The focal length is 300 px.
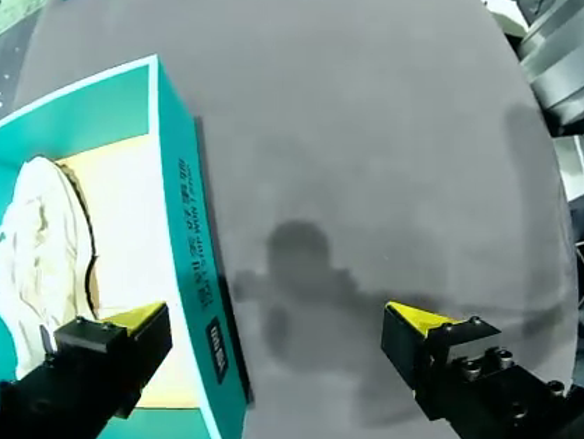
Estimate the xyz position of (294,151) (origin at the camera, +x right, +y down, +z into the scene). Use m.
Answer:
(0.002, -0.082, 0.351)

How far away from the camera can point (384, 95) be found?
14.49 inches

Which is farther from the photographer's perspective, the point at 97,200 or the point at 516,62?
the point at 516,62

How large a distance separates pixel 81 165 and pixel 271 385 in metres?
0.377

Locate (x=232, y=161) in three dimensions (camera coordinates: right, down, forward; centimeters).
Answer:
(-7.1, -6.9, 34.4)

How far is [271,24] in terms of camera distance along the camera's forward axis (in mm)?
369

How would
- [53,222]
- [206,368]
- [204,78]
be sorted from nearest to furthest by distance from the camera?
[206,368] < [53,222] < [204,78]

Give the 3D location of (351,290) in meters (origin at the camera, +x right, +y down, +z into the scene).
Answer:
(0.070, 0.084, 0.339)

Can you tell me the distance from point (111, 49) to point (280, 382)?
0.540m

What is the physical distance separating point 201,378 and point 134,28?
1.610 ft

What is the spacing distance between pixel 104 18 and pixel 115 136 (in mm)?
274

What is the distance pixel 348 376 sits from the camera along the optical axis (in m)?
0.327

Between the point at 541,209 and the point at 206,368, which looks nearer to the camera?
the point at 206,368

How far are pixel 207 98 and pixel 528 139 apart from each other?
20.83 inches

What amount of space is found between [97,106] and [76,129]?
0.057m

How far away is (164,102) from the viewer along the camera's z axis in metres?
0.222

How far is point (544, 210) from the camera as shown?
0.370m

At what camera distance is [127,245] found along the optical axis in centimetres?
32.2

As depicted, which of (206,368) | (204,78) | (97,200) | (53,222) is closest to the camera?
(206,368)

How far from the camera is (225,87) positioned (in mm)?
353

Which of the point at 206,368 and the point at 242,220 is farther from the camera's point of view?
the point at 242,220

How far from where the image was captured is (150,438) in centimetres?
23.6

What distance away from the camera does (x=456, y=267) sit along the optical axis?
1.149 ft
